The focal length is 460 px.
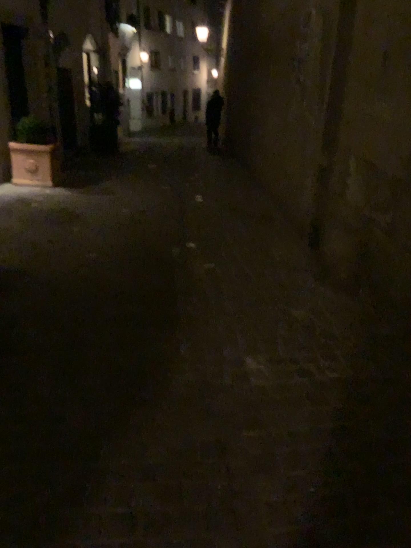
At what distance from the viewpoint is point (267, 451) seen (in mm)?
1834

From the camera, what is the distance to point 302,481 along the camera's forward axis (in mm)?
1700

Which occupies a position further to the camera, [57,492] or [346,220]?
[346,220]

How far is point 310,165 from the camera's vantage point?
13.3 ft

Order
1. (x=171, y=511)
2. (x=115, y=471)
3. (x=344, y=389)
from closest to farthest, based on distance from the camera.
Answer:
(x=171, y=511), (x=115, y=471), (x=344, y=389)

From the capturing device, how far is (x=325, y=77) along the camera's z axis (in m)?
3.84

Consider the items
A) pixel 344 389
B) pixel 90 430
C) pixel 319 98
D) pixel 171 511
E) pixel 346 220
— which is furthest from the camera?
pixel 319 98

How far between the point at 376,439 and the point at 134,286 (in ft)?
6.25

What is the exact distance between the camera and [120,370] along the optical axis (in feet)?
7.54

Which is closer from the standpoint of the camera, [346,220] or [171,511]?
[171,511]

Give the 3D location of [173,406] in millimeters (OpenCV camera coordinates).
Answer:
(-141, 625, 2062)

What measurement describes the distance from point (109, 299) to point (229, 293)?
2.71ft

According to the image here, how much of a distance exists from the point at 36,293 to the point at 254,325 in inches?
57.5

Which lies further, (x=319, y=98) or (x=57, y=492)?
(x=319, y=98)

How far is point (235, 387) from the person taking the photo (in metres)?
2.22

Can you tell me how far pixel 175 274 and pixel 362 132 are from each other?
5.52 feet

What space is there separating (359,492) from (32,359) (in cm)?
162

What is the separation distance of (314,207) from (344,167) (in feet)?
1.81

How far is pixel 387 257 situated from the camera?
114 inches

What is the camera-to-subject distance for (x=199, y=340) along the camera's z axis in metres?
2.61

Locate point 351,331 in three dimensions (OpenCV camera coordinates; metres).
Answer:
(0.87, 0.38, 2.72)

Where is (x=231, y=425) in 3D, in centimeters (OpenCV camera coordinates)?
(11, 68, 197)

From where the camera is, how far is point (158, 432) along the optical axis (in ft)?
6.23
